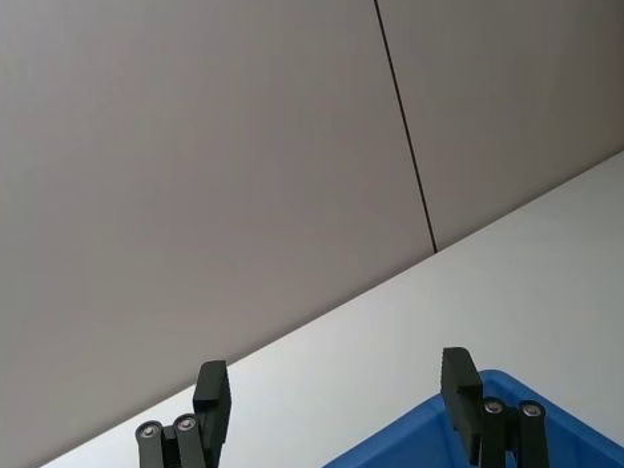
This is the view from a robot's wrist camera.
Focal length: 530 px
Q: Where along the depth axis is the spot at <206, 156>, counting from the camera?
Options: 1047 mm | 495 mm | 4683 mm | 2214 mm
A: 495 mm
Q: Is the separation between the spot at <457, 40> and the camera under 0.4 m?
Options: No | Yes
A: No
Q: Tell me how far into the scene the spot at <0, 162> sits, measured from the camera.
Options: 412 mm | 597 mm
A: 412 mm
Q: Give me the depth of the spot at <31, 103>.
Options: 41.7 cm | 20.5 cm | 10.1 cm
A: 41.7 cm
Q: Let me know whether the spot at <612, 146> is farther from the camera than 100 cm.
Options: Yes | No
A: No
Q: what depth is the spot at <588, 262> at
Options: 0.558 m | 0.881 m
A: 0.558 m
